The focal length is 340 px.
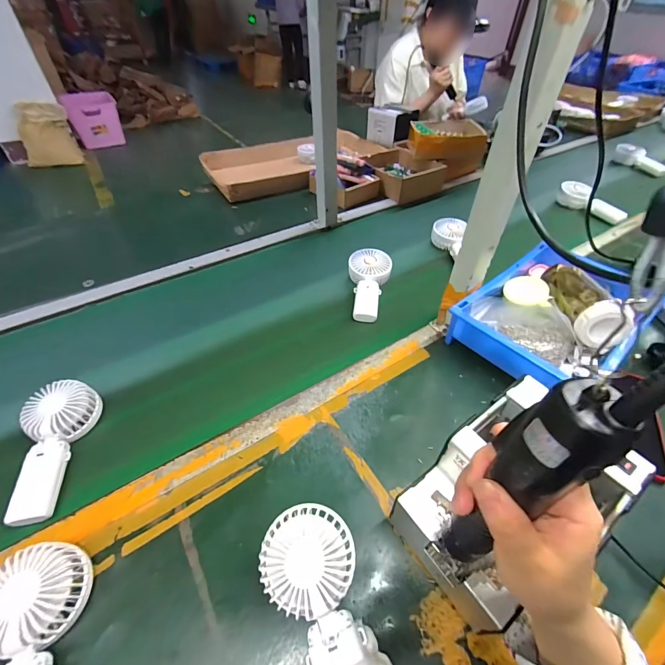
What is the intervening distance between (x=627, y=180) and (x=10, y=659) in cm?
172.2

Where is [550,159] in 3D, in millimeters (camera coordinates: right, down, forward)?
(739, -586, 1142)

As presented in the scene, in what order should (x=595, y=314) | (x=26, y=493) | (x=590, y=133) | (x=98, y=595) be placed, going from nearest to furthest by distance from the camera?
(x=98, y=595) → (x=26, y=493) → (x=595, y=314) → (x=590, y=133)

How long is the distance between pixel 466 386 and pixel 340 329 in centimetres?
23.5

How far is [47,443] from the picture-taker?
0.439 meters

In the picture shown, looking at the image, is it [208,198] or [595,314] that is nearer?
[595,314]

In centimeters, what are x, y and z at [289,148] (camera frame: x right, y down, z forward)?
(-14.5, -61.5, 112.6)

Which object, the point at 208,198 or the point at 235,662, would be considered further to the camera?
the point at 208,198

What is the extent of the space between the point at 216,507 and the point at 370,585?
0.196 m

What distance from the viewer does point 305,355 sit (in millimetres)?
594

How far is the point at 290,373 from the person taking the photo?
0.580 meters

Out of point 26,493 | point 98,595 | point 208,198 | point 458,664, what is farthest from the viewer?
point 208,198

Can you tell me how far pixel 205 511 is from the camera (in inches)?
15.93

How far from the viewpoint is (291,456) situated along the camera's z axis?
17.85 inches

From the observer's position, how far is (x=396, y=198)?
941 mm

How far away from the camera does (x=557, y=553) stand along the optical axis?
0.644ft

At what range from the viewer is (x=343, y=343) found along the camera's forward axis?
0.604 m

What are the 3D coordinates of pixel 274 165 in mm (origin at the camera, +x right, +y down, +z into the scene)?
(-197, -568, 1148)

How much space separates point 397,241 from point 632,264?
0.512 metres

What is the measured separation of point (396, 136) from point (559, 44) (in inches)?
34.20

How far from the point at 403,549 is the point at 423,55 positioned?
1.671 metres

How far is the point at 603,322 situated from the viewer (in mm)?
453
